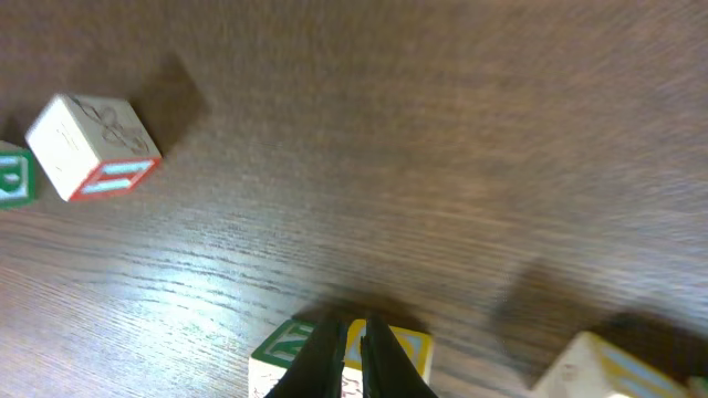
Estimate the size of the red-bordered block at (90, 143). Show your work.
Actual size ≈ 4.7 cm
Edge pixels: (59, 94), (122, 193)
Size in the image = √((122 - 59)² + (193 - 94)²) = 117 px
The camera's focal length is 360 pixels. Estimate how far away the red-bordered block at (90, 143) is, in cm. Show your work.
Depth = focal length · actual size / size in the image = 360 · 4.7 / 117 = 14.5 cm
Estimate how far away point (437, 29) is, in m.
0.115
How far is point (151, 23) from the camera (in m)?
0.151
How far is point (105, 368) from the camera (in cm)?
20.1
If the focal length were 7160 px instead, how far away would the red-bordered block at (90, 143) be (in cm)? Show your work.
Depth = focal length · actual size / size in the image = 7160 · 4.7 / 117 = 287.6 cm
